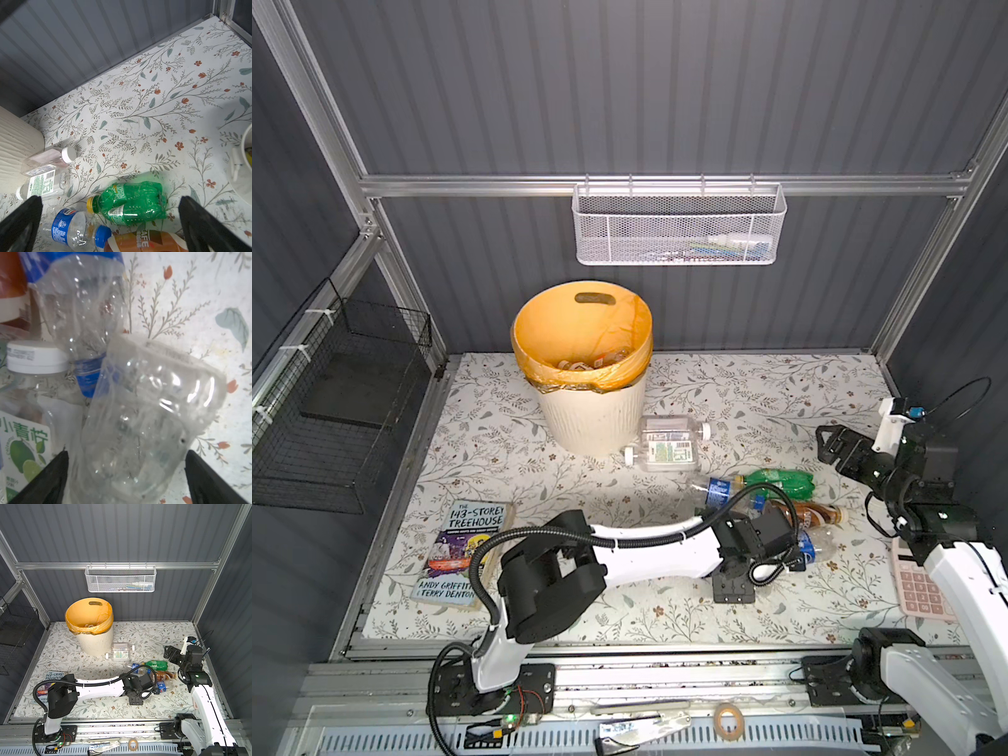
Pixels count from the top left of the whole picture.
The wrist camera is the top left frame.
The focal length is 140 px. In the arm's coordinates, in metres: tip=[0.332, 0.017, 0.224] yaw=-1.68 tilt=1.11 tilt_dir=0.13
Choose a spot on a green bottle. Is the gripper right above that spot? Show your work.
Green bottle: pixel (130, 203)
Going straight down, the gripper lands at: (160, 217)
Offset right in the image ≈ -0.047 m
Offset up in the image ≈ 0.020 m
Image right, in the arm's axes = (cos(yaw), sin(yaw)) = (cos(-1.68), sin(-1.68)) = (-0.109, -0.994)
Image up, in the arm's axes = (-sin(yaw), cos(yaw)) = (0.994, -0.109)
Move = offset right × image right + offset up × image up = -0.047 × (-0.109, -0.994) + 0.020 × (0.994, -0.109) = (0.025, 0.045) m
Target = tip + move = (0.332, 0.017) + (0.025, 0.045) = (0.357, 0.062) m
Distance to move = √(0.025² + 0.045²) = 0.051 m
Lined up (within 0.02 m)? 0.051 ≥ 0.02, so no
